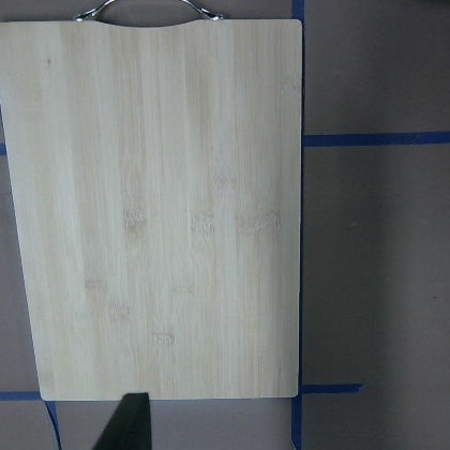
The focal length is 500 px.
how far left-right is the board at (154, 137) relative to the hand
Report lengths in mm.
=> Left 99 mm
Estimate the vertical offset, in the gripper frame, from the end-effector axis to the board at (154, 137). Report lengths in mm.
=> Up 103 mm
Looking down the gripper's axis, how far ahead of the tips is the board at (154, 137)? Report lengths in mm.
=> 257 mm
